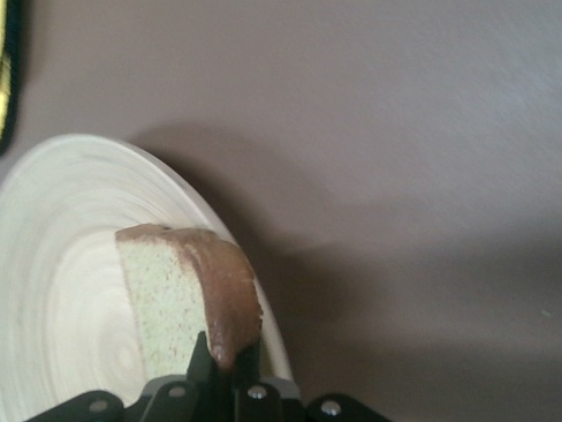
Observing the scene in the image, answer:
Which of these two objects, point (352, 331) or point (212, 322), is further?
point (352, 331)

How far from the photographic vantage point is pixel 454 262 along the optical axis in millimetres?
192

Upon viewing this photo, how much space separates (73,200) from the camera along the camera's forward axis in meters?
0.294

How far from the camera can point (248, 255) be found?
0.250 meters

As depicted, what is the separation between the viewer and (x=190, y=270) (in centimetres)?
16.5

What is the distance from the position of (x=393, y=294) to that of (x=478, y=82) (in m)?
0.098

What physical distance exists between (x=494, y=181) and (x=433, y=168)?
24 millimetres

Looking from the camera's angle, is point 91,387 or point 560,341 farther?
point 91,387

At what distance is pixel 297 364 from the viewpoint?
0.238 m

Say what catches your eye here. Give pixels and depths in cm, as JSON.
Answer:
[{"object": "brown crust", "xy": [223, 309], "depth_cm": 14.1}, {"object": "plate", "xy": [51, 280], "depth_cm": 33.1}]

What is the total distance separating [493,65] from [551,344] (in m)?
0.110

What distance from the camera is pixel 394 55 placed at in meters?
0.198

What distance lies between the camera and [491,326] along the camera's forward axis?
186 mm

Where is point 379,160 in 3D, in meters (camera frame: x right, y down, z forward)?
(0.045, -0.023, 0.206)

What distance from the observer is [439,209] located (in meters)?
0.193

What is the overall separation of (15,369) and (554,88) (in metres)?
0.403

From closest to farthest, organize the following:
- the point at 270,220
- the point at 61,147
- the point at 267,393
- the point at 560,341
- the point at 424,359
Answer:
the point at 267,393 < the point at 560,341 < the point at 424,359 < the point at 270,220 < the point at 61,147

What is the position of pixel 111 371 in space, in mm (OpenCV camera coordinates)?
(-121, 114, 312)
